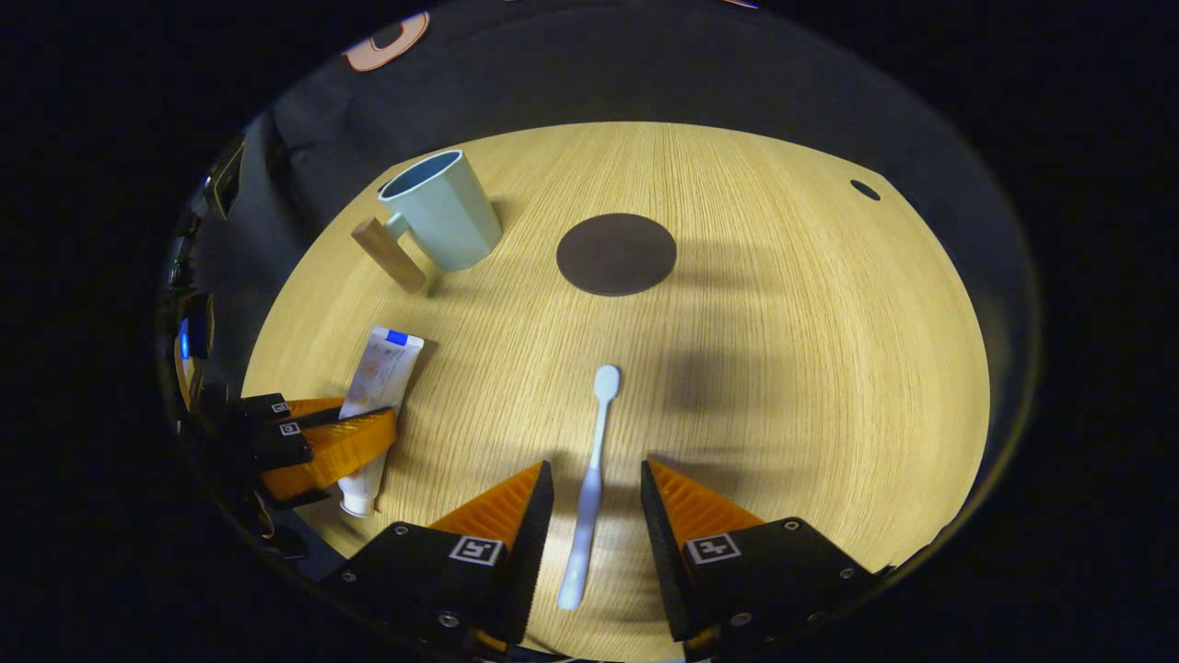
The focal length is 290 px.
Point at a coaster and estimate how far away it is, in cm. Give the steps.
Position in the image: (616, 254)
Edge pixels: (556, 254), (676, 254)
Span in pixels = 676 − 556 = 120 px
Real span ≈ 8.5 cm
Depth = focal length × real span ÷ span in pixels = 290 × 8.5 ÷ 120 = 20.5 cm
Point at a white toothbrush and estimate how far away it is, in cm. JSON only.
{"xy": [592, 479], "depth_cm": 13.3}
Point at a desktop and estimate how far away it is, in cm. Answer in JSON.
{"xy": [783, 368], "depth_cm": 14.4}
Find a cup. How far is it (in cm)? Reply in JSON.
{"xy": [440, 221], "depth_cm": 17.1}
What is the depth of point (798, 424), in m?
0.128
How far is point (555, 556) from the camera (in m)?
0.116
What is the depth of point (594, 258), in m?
0.198
